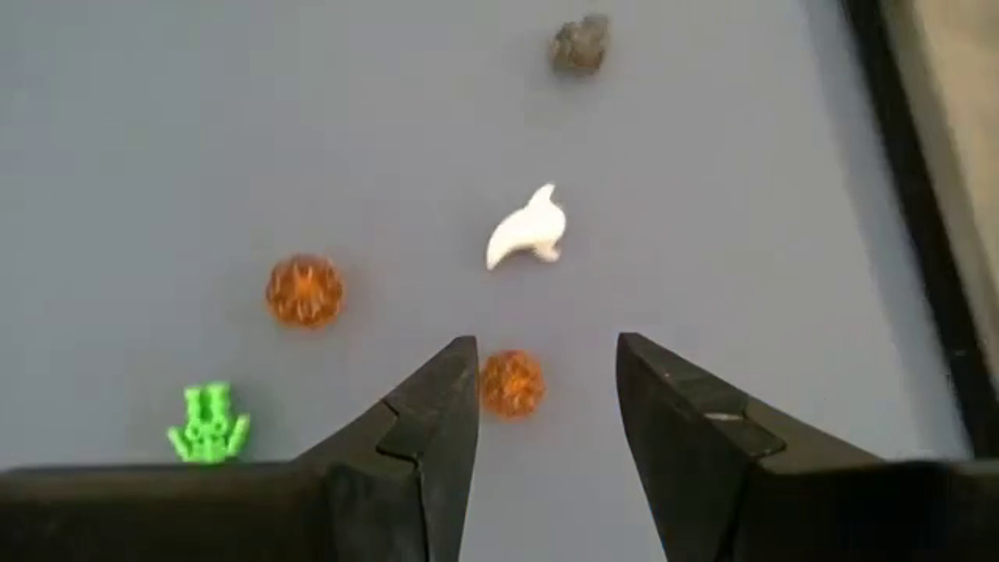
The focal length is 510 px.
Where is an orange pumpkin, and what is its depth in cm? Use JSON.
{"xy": [511, 383], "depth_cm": 16.9}
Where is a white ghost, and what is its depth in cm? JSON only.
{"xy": [526, 233], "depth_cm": 18.0}
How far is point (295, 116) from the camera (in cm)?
17.4
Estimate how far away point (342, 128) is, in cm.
17.8
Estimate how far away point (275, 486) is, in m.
0.035
